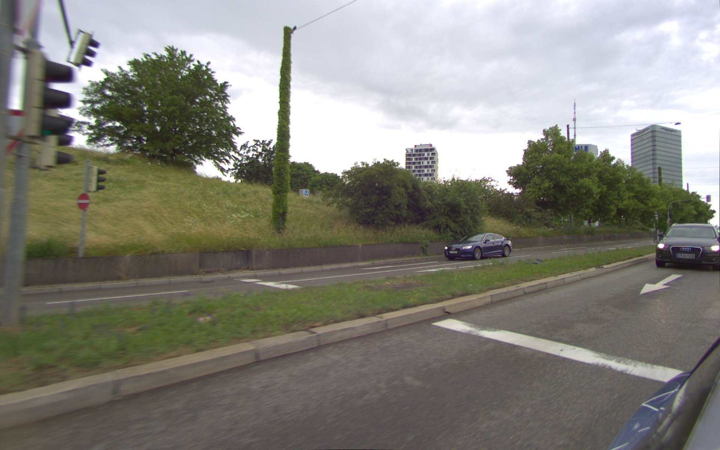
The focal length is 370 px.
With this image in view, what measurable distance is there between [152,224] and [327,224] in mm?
8741

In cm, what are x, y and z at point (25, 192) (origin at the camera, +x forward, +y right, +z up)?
(1705, -1512, 126)

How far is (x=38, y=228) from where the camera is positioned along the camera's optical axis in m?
12.5

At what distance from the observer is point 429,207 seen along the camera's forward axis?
27.0 meters

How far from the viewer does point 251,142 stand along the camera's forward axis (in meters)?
54.4

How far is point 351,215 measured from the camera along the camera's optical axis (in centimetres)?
2236

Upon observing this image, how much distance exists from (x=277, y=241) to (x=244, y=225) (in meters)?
2.34

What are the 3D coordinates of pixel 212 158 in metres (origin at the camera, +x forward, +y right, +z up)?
(29.53, -11.34, 4.77)

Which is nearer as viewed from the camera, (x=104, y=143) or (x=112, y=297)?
(x=112, y=297)

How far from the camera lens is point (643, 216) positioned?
50194 mm

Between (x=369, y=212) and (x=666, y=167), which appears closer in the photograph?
(x=369, y=212)

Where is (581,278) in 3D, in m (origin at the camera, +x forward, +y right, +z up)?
(10.14, 6.17, -1.52)

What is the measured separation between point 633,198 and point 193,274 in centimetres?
5342

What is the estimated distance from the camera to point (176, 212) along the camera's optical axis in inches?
699

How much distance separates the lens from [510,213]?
32618 mm

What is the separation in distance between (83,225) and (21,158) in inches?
508

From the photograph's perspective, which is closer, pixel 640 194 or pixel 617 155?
pixel 617 155

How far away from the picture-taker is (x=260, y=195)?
24088mm

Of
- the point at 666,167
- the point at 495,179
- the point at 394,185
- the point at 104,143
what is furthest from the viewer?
the point at 666,167

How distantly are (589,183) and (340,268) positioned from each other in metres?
28.1

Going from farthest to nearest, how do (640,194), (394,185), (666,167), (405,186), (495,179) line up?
1. (666,167)
2. (640,194)
3. (495,179)
4. (405,186)
5. (394,185)

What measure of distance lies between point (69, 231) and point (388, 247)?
45.0ft

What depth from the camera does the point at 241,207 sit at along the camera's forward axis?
20519 millimetres
